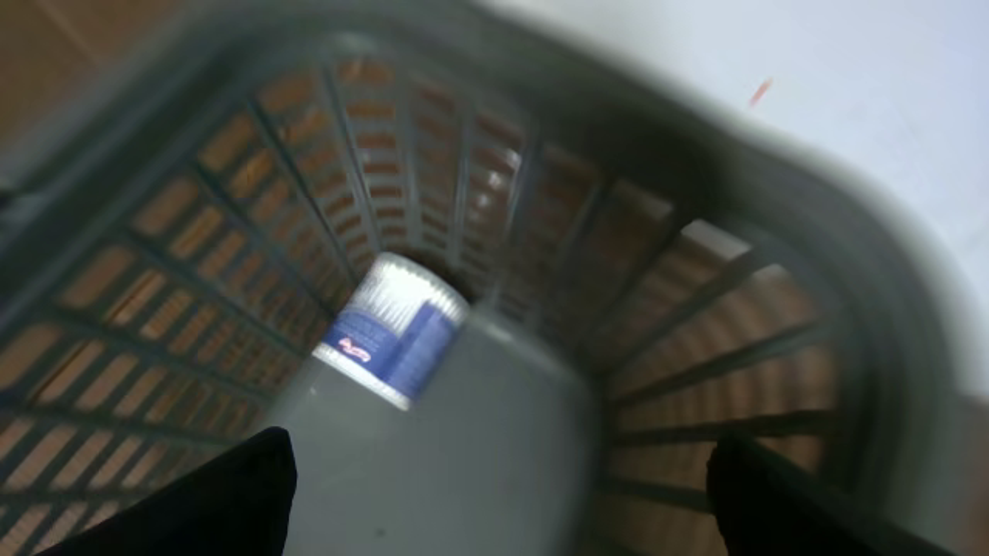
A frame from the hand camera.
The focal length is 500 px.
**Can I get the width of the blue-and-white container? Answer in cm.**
roughly 7.2 cm

